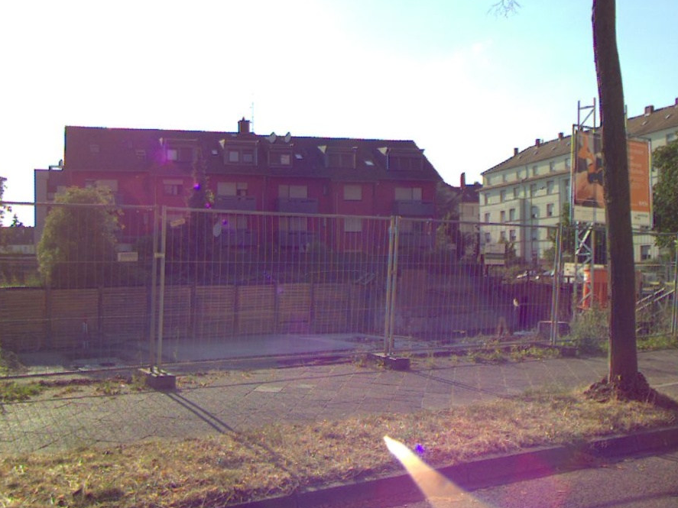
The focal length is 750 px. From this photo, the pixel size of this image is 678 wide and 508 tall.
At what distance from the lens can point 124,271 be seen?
4506 cm

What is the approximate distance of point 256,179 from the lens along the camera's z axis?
214ft

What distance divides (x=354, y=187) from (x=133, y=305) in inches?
1156

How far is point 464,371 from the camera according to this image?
9.61 metres

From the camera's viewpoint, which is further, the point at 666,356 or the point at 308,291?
the point at 308,291

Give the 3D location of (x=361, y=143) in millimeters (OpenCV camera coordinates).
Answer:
(1924, -10200, 73220)

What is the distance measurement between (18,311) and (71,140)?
25768mm

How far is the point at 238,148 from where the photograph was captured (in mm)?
64900

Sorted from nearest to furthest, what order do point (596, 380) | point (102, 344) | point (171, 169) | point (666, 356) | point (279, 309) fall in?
point (596, 380)
point (666, 356)
point (102, 344)
point (279, 309)
point (171, 169)

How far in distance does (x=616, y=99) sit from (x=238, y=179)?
2275 inches

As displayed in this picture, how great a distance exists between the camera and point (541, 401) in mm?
7579

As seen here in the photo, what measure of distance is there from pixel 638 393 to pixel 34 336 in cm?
3828

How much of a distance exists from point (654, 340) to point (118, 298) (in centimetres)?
3506

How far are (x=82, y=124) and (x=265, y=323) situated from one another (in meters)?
28.1

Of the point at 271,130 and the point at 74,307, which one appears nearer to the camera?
the point at 74,307

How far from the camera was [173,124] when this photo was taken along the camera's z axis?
68.1 metres

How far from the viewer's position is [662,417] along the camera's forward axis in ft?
24.4

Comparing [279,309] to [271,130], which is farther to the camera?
[271,130]

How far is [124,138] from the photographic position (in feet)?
210

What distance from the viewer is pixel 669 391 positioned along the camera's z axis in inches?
332

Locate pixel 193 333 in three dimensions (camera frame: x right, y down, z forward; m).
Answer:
(-8.77, 4.55, 44.38)

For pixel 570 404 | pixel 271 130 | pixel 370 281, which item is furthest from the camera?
pixel 271 130

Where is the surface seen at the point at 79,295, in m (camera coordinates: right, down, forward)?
(-14.99, 2.26, 41.98)
